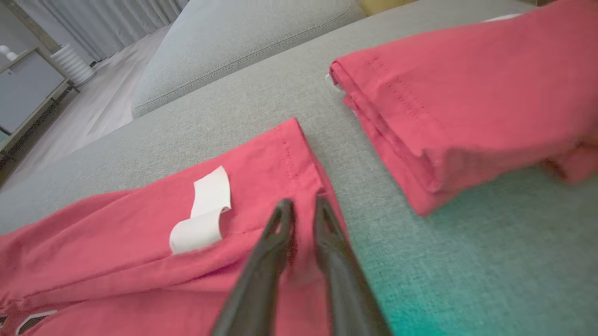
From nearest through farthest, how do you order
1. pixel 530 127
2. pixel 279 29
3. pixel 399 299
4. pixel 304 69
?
pixel 530 127, pixel 399 299, pixel 304 69, pixel 279 29

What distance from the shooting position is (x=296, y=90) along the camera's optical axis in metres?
0.212

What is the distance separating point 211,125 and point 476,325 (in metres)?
0.232

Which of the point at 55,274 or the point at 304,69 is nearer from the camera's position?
the point at 55,274

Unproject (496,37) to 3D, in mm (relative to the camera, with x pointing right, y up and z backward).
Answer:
(90, 69, -100)

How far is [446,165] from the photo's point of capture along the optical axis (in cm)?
8.4

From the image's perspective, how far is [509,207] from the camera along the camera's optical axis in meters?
0.106

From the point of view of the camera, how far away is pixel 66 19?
2596 millimetres

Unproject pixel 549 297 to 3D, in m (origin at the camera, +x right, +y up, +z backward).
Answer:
(0.099, -0.044, -0.085)

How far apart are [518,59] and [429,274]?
3.86 inches

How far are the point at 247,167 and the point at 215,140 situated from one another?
7.6 centimetres

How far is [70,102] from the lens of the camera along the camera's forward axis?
7.128ft

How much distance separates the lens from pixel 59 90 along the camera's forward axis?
2086 millimetres

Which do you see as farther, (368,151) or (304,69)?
(304,69)

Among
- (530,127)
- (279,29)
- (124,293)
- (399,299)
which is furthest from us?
(279,29)

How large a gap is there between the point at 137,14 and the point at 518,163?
3.979m

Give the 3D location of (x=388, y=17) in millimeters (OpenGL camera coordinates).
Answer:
(108, 205, -273)

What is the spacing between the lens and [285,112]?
0.644ft

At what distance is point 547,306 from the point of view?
84 millimetres

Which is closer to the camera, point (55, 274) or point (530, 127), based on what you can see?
point (530, 127)

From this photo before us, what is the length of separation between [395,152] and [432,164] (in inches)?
1.43

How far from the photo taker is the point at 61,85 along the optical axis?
212.8 cm
